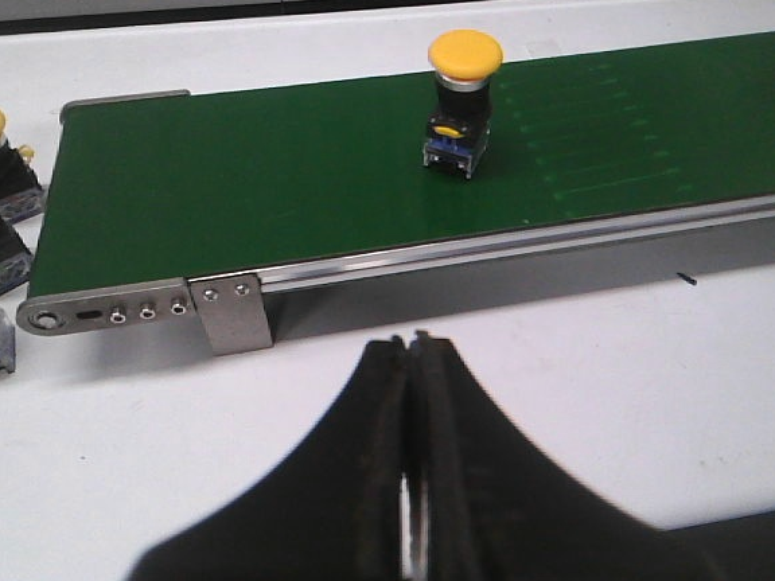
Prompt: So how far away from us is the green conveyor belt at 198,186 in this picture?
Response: I'd say 37.3cm.

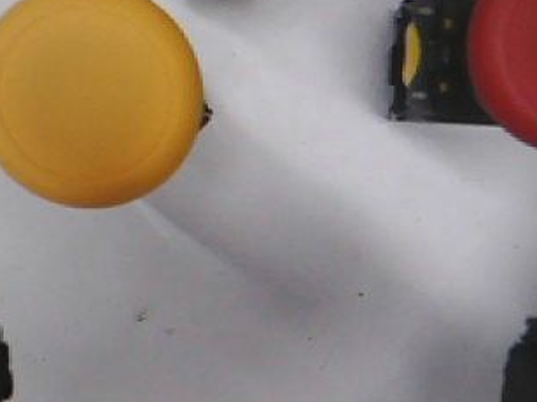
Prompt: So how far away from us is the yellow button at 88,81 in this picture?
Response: I'd say 14.3cm.

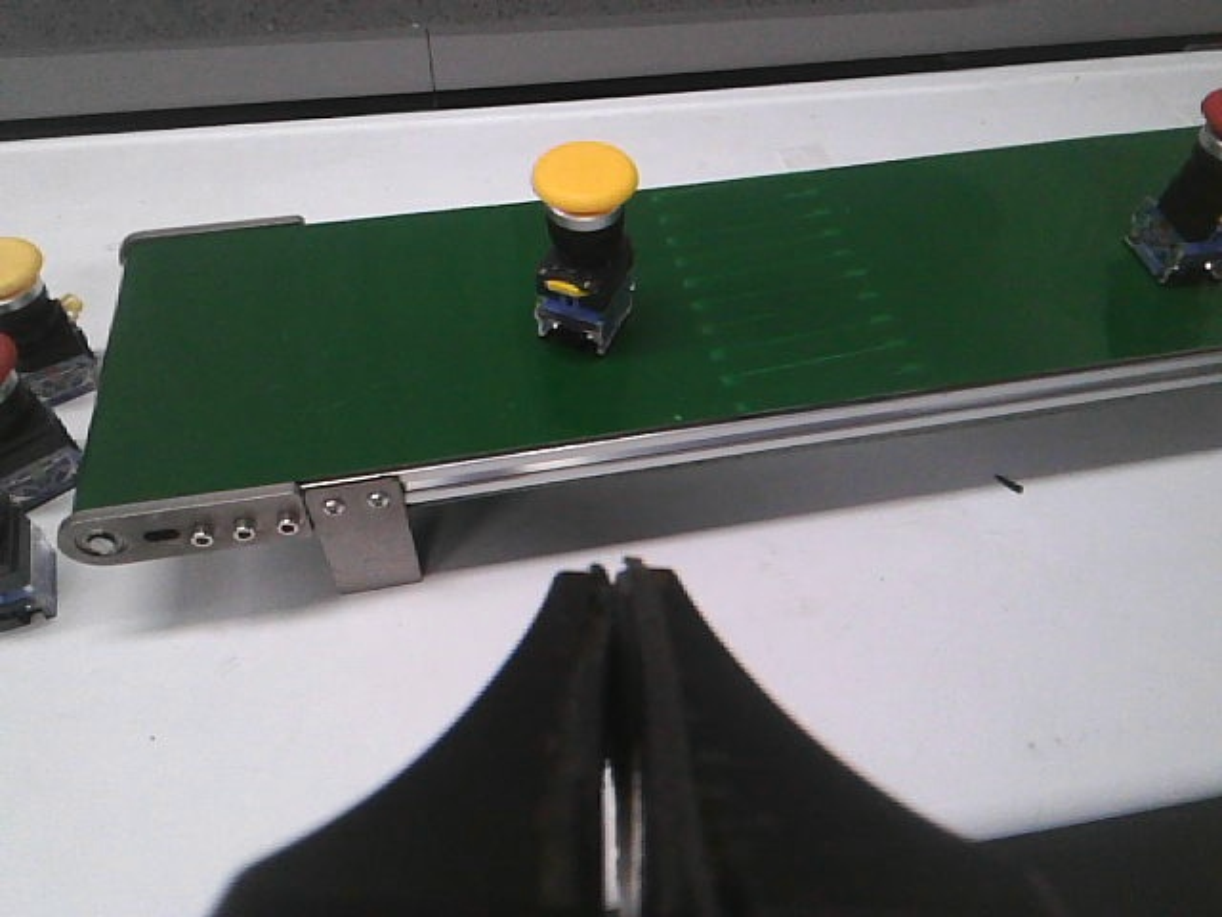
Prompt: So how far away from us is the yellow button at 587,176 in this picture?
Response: I'd say 32.7cm.

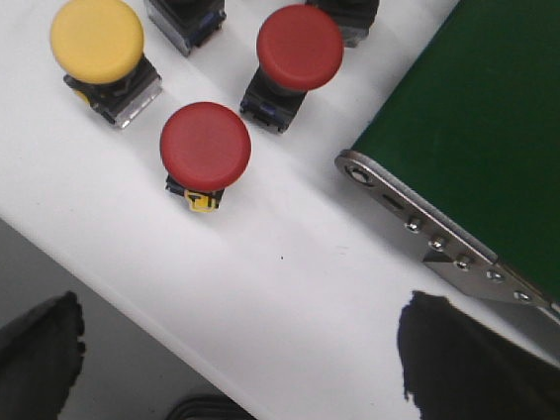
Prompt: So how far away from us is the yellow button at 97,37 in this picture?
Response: I'd say 20.0cm.

